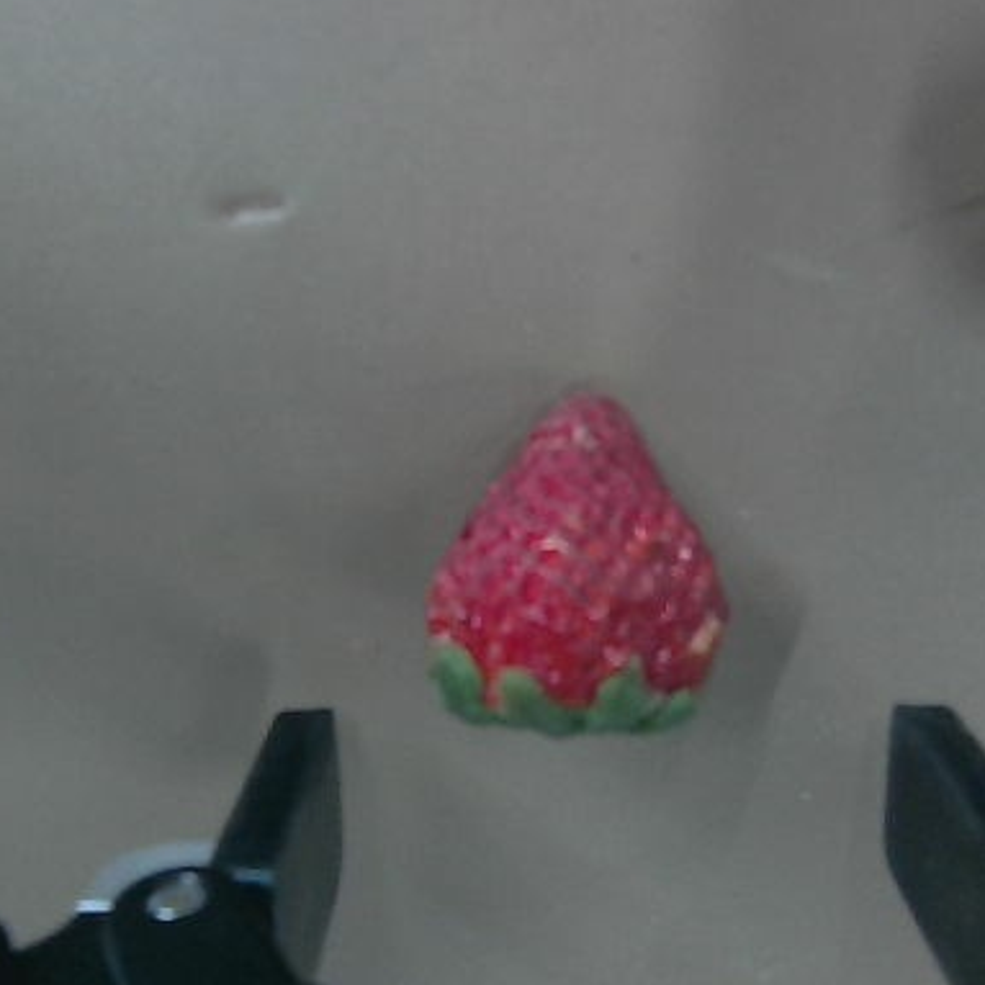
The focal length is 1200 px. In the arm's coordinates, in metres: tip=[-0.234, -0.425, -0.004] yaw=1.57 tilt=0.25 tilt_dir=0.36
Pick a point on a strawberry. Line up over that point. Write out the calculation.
Strawberry: pixel (577, 613)
Where the gripper would land: (612, 753)
Offset right in the image ≈ -0.007 m
Offset up in the image ≈ 0.039 m
Image right, in the arm's axes = (cos(yaw), sin(yaw)) = (cos(1.57), sin(1.57)) = (0.001, 1.000)
Image up, in the arm's axes = (-sin(yaw), cos(yaw)) = (-1.000, 0.001)
Move = offset right * image right + offset up * image up = -0.007 * (0.001, 1.000) + 0.039 * (-1.000, 0.001) = (-0.039, -0.007) m
New position = tip + move = (-0.234, -0.425) + (-0.039, -0.007) = (-0.273, -0.432) m
Distance to move = sqrt((-0.039)^2 + (-0.007)^2) = 0.040 m
Already lined up (within 0.02 m)? 0.040 >= 0.02, so no
